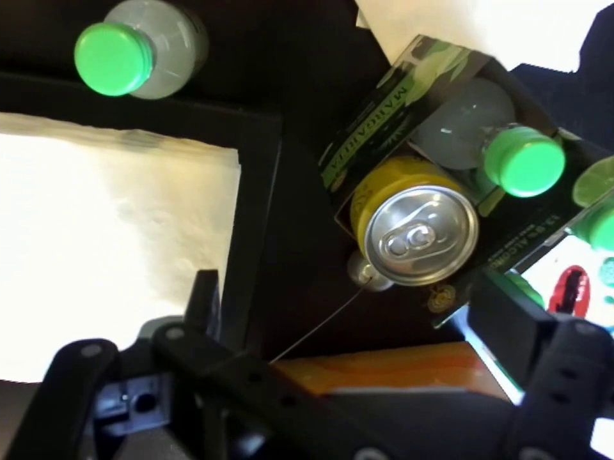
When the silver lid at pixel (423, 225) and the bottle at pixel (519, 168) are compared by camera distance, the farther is the silver lid.
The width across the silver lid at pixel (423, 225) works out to 5.5 centimetres.
